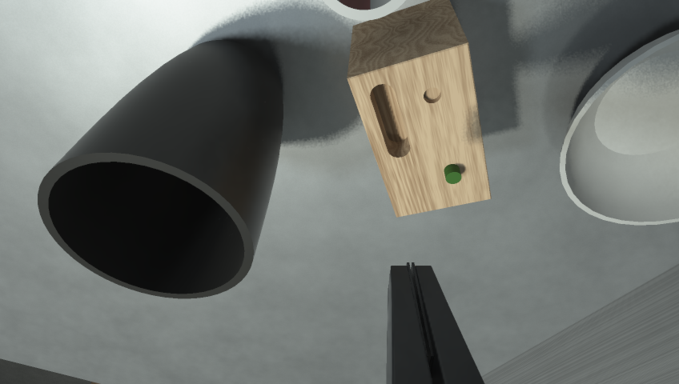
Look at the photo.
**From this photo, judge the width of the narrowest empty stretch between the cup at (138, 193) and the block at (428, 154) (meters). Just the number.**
0.05

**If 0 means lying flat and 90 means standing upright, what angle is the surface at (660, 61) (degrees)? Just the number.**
2

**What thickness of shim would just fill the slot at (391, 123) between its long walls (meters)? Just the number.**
0.01

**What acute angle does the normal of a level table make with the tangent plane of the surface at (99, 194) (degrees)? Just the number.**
0

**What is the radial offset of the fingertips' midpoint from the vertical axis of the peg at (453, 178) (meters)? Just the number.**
0.03

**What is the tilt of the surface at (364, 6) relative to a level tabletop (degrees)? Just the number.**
85

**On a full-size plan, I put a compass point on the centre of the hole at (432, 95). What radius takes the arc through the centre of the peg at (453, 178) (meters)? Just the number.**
0.04

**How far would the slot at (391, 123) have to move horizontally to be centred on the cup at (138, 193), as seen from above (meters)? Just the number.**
0.10

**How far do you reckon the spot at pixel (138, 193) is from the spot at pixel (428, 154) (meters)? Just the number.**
0.15

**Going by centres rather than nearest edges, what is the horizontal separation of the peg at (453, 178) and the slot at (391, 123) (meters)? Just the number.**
0.04

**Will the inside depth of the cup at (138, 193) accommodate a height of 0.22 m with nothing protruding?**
No.

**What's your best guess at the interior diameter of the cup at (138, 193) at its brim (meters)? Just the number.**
0.08

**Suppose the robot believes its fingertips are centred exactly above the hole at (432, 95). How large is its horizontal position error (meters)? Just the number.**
0.03

